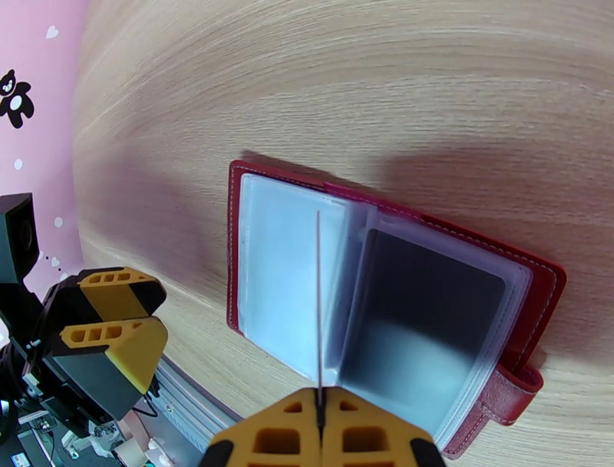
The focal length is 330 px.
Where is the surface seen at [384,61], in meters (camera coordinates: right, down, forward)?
(0.025, -0.068, 0.106)

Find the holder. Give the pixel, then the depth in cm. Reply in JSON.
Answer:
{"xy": [384, 299], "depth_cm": 11.2}

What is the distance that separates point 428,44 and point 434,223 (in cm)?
6.6

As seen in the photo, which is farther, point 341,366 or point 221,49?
point 221,49

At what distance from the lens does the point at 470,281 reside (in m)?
0.090

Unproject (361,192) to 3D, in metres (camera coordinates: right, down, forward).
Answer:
(0.017, -0.019, 0.126)

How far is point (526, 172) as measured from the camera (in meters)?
0.086

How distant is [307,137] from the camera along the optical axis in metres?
0.136

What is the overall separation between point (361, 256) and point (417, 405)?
63 mm

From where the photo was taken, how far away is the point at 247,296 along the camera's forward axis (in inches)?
6.77

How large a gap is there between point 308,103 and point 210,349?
0.195 meters

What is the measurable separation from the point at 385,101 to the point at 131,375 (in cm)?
17.5

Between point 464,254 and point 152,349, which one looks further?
point 152,349

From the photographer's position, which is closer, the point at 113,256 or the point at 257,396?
the point at 257,396

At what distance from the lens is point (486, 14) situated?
0.078 meters

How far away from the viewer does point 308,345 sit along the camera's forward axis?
0.145 metres

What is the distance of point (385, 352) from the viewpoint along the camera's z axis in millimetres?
115

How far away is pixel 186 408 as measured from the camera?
1.068ft
